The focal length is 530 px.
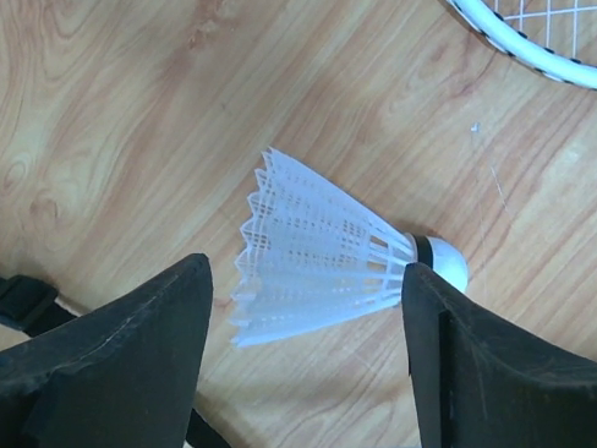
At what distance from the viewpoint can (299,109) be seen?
0.187 meters

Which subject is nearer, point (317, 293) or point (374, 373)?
point (317, 293)

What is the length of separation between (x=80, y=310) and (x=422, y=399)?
16.0cm

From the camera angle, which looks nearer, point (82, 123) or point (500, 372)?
point (500, 372)

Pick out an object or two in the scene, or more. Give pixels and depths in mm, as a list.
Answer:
- shuttlecock (326, 251): 165 mm

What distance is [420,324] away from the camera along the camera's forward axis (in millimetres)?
110

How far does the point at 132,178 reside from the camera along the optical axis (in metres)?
0.202

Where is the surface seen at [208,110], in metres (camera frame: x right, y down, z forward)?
(-0.032, -0.041, 0.191)

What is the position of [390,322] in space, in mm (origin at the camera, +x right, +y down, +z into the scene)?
(36, 38, 204)

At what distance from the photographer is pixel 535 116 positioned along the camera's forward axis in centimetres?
17.7

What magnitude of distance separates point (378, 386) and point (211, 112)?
0.125 meters

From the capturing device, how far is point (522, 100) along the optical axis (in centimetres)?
17.6

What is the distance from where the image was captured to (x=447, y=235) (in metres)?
0.192

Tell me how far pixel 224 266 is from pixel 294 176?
1.91 inches

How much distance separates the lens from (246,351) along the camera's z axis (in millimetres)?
215

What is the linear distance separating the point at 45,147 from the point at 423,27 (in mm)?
147

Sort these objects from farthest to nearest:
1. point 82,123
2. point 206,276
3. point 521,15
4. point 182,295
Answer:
point 82,123, point 521,15, point 206,276, point 182,295

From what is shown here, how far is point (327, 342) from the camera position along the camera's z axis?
0.210 m
